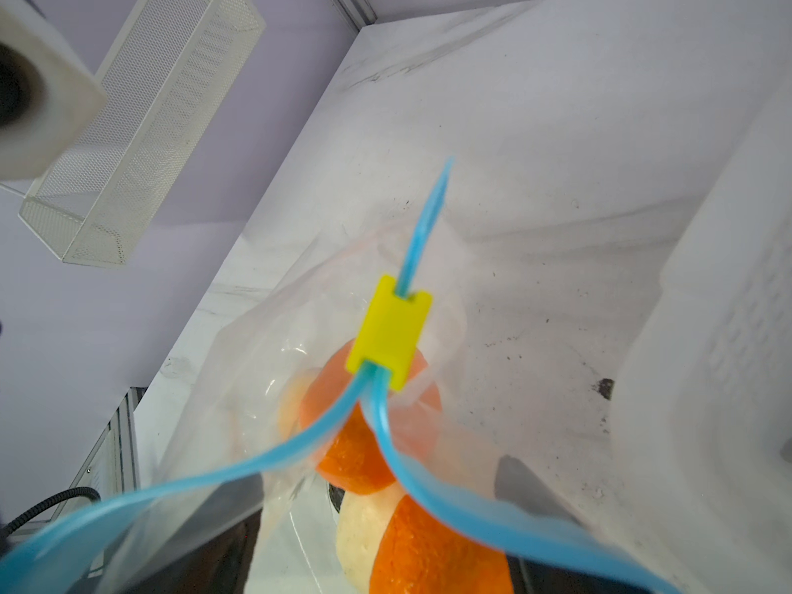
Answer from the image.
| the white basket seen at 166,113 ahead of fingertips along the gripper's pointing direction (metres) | 0.32 |
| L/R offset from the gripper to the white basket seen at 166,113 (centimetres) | left: 21 |
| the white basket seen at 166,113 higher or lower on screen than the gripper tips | higher |
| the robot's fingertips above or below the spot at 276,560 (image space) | above |
